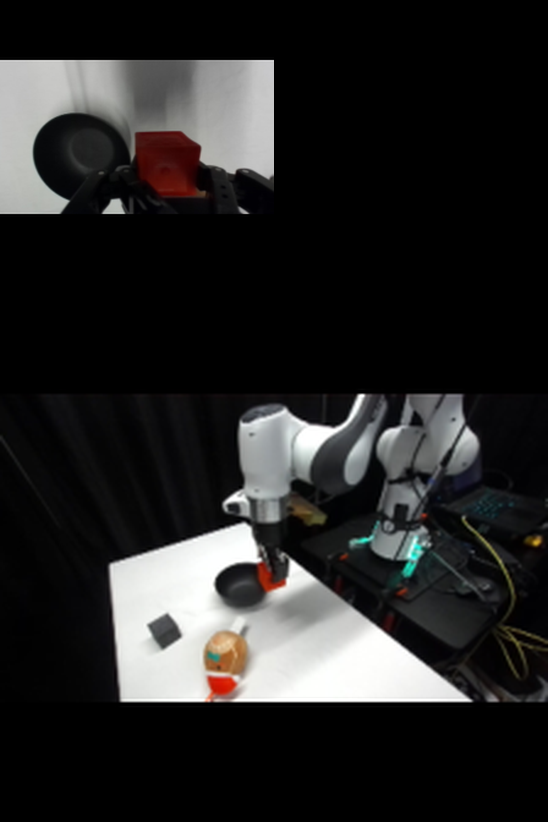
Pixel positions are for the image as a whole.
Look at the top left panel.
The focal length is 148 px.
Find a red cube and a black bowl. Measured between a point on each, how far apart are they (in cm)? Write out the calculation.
Red cube: pixel (166, 163), depth ≈ 12.7 cm
Black bowl: pixel (80, 153), depth ≈ 32.1 cm
Difference across the image ≈ 15.0 cm
Depth difference = 32.1 - 12.7 = 19.4 cm
Straight-line distance = sqrt(difference across the image^2 + depth difference^2) = sqrt(15.0^2 + 19.4^2) = 24.5 cm
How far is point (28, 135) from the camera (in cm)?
31.8
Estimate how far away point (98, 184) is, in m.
0.10
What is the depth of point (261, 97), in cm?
27.3
